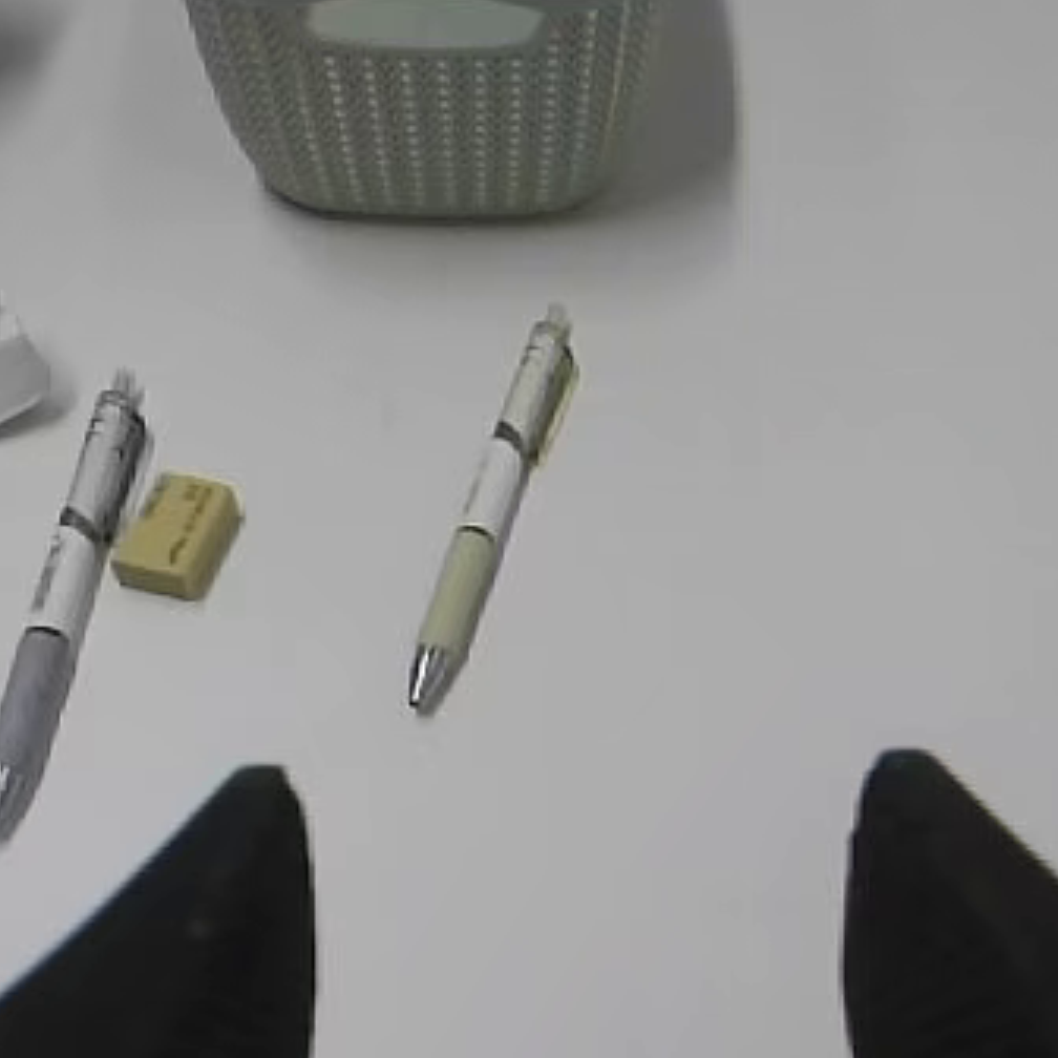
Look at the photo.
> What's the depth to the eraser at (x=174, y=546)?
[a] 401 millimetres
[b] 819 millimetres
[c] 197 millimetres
a
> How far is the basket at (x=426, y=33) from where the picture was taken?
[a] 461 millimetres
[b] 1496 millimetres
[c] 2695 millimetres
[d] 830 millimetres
a
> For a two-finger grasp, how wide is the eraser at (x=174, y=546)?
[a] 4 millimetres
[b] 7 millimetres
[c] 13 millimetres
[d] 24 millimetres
d
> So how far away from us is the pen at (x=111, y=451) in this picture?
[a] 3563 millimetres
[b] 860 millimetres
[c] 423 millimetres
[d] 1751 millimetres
c
